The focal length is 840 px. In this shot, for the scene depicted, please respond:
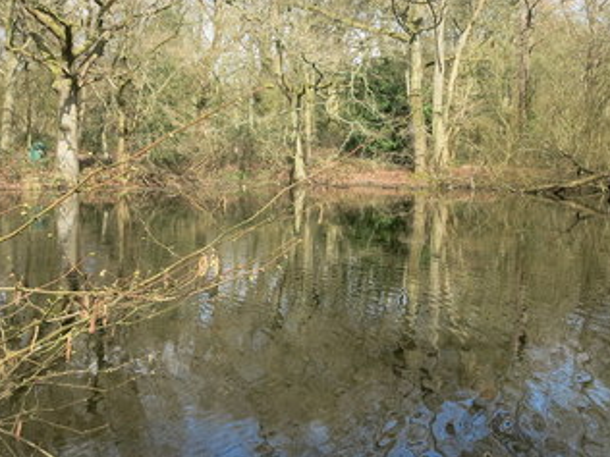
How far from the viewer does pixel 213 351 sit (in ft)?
25.4

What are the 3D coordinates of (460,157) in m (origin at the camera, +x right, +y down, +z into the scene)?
(4.89, -2.31, 27.59)

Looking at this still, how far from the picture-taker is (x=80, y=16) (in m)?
13.6

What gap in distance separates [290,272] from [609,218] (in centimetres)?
924

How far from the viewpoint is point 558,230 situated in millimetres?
16312

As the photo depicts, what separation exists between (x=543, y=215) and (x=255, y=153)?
931cm

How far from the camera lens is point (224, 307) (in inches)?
369

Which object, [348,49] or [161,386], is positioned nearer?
[161,386]

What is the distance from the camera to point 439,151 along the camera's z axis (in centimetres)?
2496

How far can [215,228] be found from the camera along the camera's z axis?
1575 cm

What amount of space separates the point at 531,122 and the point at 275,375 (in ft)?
69.3

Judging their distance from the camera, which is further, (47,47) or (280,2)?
(280,2)

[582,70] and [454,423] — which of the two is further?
[582,70]

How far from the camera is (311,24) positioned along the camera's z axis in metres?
24.2

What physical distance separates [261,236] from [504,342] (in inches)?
290

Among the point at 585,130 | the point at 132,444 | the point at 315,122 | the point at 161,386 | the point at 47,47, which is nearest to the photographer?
the point at 132,444

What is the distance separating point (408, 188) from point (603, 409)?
20.3 meters

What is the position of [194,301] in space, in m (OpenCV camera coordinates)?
(-1.27, 0.83, 9.50)

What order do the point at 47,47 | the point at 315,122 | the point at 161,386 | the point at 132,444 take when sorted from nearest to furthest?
the point at 132,444
the point at 161,386
the point at 47,47
the point at 315,122

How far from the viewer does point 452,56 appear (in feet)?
89.7

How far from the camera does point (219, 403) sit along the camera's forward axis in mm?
6454

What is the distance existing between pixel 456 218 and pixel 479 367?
11090 millimetres

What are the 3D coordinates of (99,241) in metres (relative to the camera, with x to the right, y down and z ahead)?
(-3.38, 0.22, 13.52)
